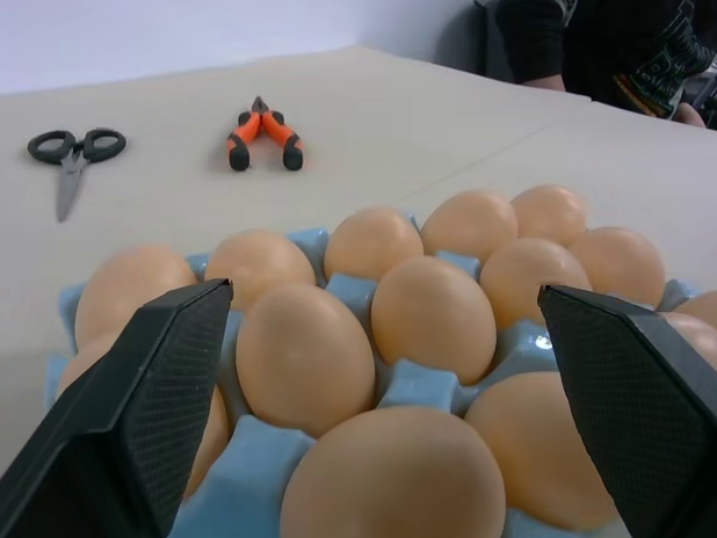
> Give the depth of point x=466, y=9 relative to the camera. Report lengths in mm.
928mm
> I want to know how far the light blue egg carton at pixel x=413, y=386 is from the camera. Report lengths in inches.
5.6in
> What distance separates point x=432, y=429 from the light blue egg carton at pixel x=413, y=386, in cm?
3.2cm
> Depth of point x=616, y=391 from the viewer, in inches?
2.9in
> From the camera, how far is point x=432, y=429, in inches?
4.3in
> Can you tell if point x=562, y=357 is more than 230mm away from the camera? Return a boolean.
false
